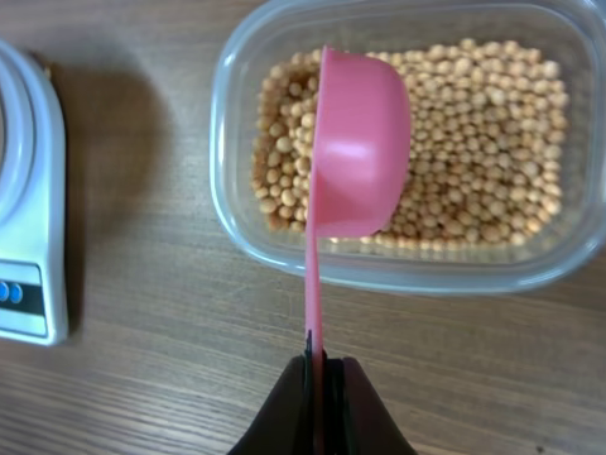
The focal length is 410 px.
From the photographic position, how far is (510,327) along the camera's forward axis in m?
0.21

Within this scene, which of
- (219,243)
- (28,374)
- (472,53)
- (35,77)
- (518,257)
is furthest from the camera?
(28,374)

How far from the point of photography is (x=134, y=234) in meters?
0.29

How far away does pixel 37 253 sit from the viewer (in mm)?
292

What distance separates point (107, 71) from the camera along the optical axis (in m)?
0.29

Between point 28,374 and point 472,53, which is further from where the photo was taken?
point 28,374

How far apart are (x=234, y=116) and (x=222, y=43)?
0.343 feet

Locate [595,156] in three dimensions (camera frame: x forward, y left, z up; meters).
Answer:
(0.137, -0.103, 0.025)

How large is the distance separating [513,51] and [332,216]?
111 millimetres

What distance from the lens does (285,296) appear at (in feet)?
0.82

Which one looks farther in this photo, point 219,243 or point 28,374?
point 28,374

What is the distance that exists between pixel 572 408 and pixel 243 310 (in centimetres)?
18.9

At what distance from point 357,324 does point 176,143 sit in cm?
16.6

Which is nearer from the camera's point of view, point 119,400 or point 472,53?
point 472,53

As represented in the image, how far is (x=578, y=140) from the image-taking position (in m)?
0.15

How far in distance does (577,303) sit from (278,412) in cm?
19.1

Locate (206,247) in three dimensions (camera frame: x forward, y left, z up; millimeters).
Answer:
(270, 62, -13)

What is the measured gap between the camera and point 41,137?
28.6 cm

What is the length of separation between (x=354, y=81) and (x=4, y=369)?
14.46 inches

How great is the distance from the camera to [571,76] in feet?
0.50

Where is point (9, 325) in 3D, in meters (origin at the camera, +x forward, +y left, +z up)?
(0.314, 0.218, -0.073)

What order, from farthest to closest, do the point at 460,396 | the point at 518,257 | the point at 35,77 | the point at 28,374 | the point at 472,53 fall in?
the point at 28,374, the point at 35,77, the point at 460,396, the point at 472,53, the point at 518,257

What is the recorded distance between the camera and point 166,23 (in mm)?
276
